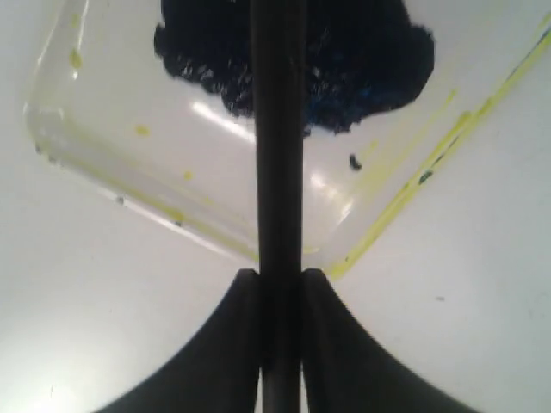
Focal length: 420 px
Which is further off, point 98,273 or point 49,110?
Point 98,273 is deeper.

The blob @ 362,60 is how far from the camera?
Approximately 202 mm.

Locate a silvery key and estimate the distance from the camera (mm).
The camera can't see the silvery key from here.

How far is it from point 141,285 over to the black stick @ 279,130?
Approximately 218 mm.

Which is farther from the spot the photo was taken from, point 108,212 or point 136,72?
The farther one is point 108,212.

